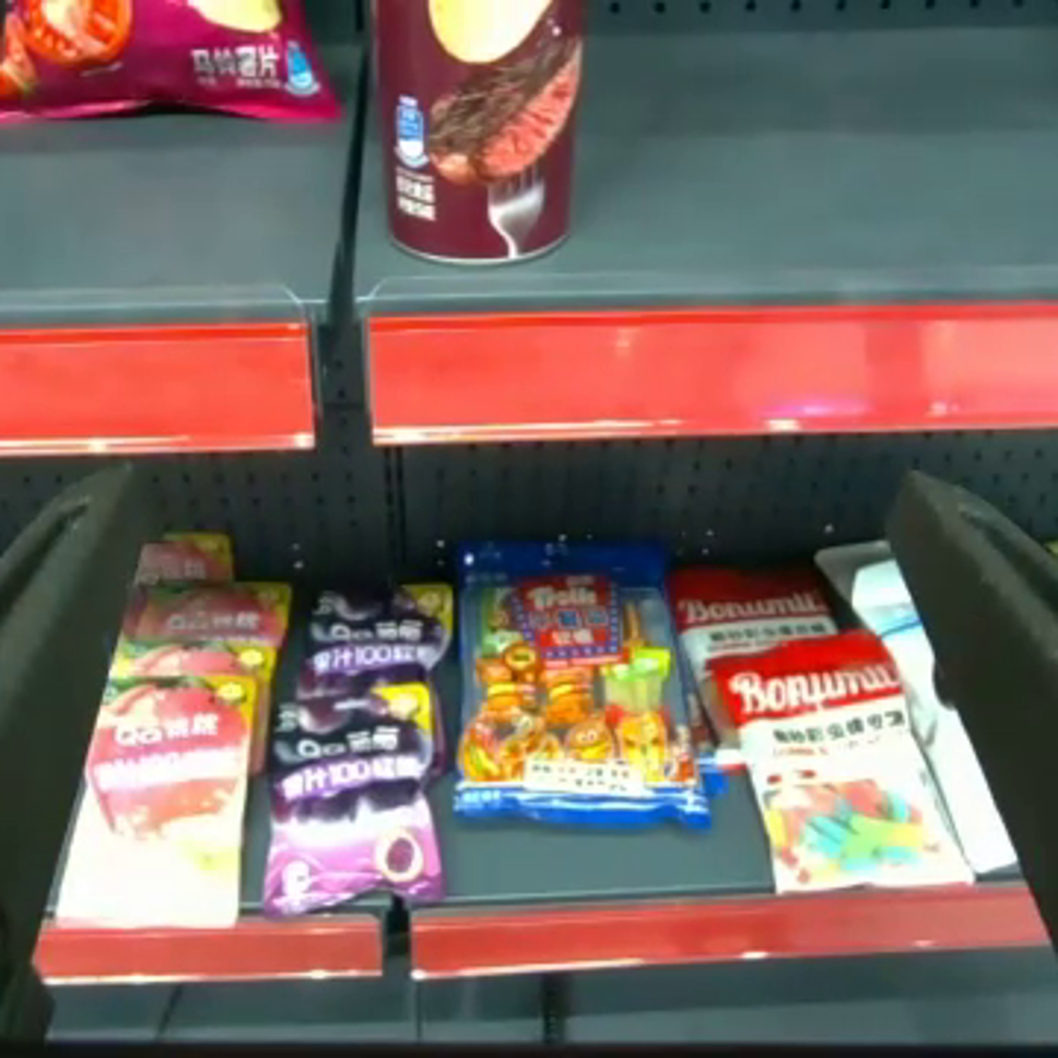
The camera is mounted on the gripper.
[request] Width across the purple chip bag located at [351, 753], please.
A. 34.3 cm B. 9.5 cm C. 18.0 cm D. 5.0 cm
[reply] B
[request] depth from camera for the purple chip bag located at [351, 753]
A. 63.7 cm B. 128.7 cm
[reply] A
[request] For this image, determine the depth of the can located at [474, 57].
A. 16.2 cm B. 46.3 cm C. 9.6 cm D. 27.4 cm
[reply] D
